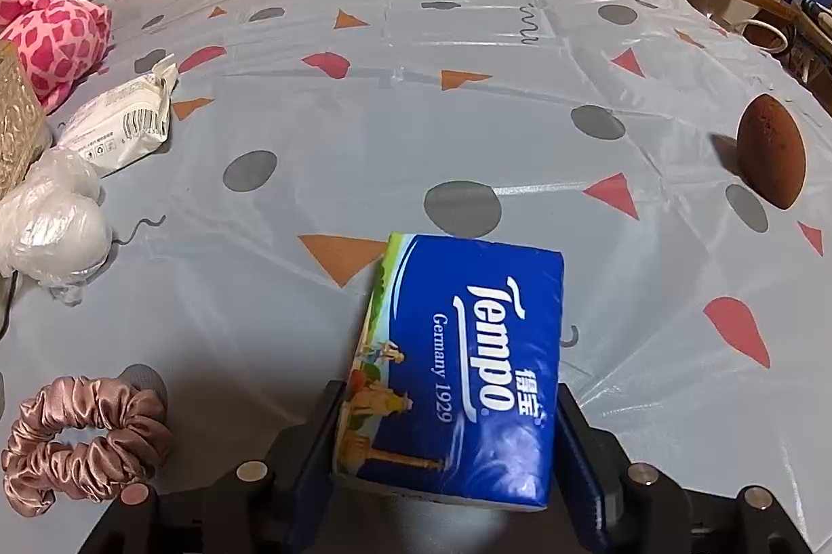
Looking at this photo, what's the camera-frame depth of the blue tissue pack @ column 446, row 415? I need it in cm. About 9.4 centimeters.
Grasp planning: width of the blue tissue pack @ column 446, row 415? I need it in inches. About 2.0 inches.
